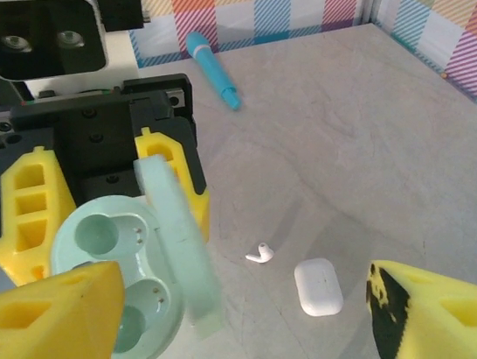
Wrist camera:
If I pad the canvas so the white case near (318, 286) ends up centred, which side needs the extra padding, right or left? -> right
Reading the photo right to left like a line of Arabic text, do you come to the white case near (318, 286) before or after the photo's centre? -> before
